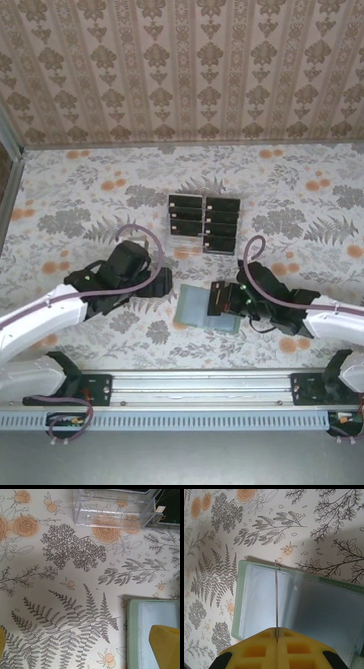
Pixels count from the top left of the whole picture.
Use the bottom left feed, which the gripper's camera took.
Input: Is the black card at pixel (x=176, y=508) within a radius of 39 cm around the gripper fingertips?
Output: yes
